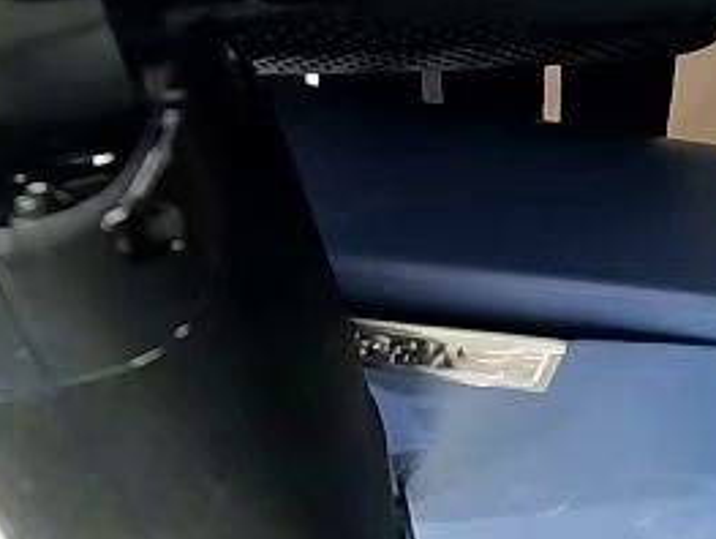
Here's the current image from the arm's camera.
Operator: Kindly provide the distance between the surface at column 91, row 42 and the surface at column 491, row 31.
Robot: Looks like 0.032 metres.
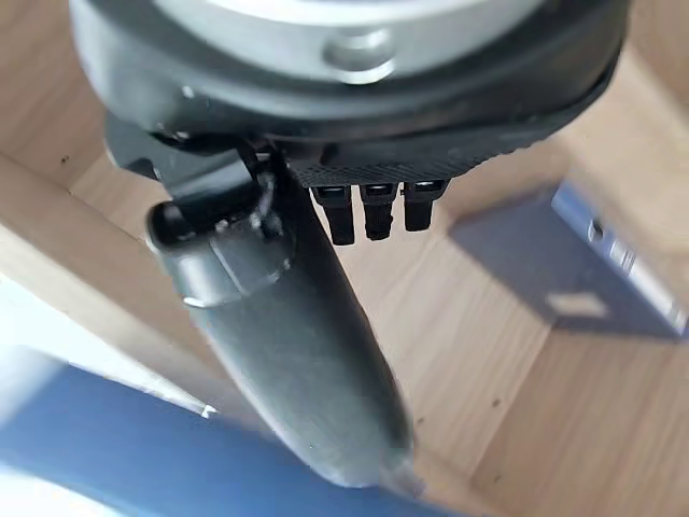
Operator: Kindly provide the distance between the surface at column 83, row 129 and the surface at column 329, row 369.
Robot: Looks like 0.496 metres.
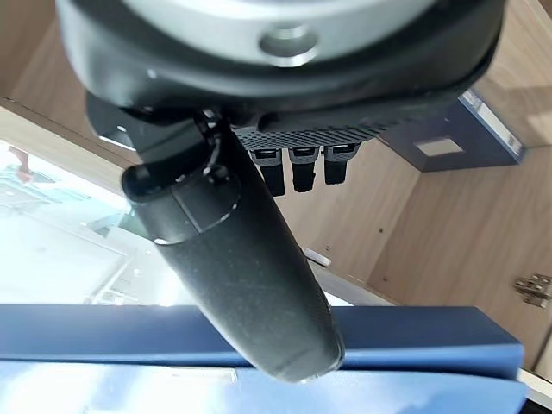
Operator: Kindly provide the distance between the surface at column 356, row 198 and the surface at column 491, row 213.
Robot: Looks like 0.242 metres.
